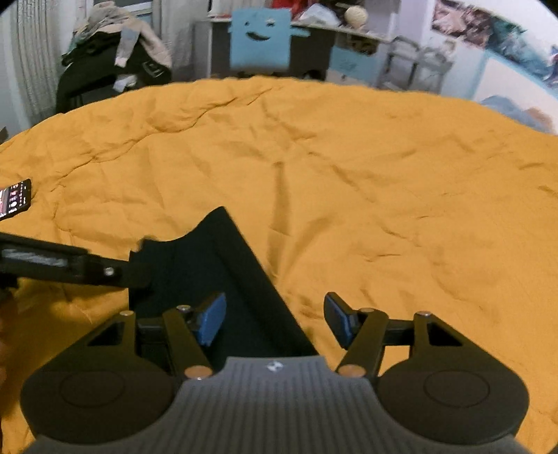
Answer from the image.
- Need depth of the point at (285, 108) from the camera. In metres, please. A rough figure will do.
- 0.39 metres from the camera.
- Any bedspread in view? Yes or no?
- yes
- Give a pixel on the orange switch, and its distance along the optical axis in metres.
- I'd need a view that shows the orange switch, and this one doesn't.
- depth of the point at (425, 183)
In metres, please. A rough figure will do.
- The point at (425, 183) sits about 0.34 metres away.
